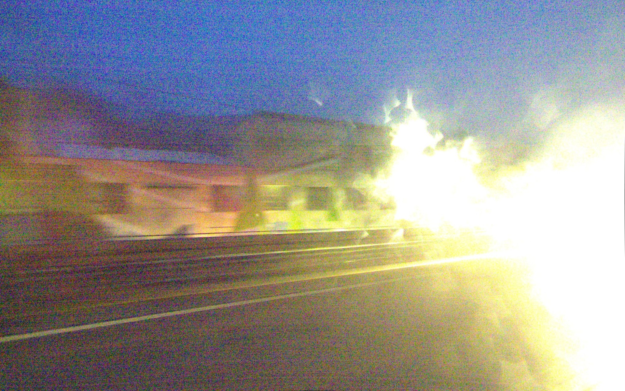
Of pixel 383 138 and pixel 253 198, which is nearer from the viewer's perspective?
pixel 253 198

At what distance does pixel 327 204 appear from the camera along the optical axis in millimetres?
37126

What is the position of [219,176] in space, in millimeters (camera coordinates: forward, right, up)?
(31340, -9353, 2037)

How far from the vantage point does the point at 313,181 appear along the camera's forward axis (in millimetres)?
35994

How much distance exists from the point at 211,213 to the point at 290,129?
11.9 meters

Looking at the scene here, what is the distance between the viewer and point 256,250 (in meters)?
5.87

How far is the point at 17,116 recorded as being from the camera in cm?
2448

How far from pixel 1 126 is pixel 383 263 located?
3079 centimetres

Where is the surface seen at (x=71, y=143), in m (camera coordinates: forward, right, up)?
(74.40, -56.51, 12.11)

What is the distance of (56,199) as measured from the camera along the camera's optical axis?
2569cm

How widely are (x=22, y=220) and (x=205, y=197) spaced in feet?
43.0

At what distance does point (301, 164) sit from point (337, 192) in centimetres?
554

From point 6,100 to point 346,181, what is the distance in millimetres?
30708

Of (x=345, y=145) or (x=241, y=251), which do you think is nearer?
(x=241, y=251)

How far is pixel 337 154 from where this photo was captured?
3727 centimetres

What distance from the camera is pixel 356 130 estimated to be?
38273 mm

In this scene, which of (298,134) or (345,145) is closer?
(298,134)

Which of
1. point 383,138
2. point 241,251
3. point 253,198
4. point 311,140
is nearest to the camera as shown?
point 241,251

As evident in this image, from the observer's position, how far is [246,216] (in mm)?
32734

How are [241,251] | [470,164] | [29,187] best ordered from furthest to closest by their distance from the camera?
[470,164], [29,187], [241,251]

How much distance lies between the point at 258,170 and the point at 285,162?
10.3 feet

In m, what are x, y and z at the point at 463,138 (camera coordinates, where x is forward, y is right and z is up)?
(56.06, 25.96, 9.92)

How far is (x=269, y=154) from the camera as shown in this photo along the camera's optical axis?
3353 centimetres
